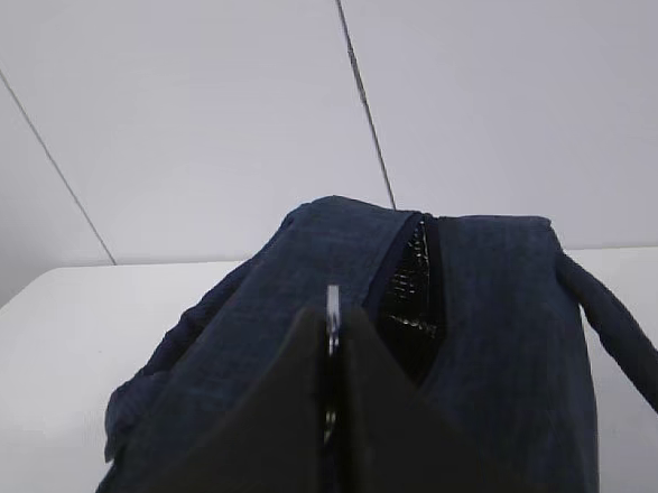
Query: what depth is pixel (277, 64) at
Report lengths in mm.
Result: 467 millimetres
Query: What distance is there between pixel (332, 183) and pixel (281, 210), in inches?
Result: 2.9 inches
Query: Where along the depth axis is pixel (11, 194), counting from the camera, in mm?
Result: 703 millimetres
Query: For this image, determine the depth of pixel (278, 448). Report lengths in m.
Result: 0.070 metres
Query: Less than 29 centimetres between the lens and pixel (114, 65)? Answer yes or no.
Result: No
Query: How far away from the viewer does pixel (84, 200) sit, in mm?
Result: 666 millimetres
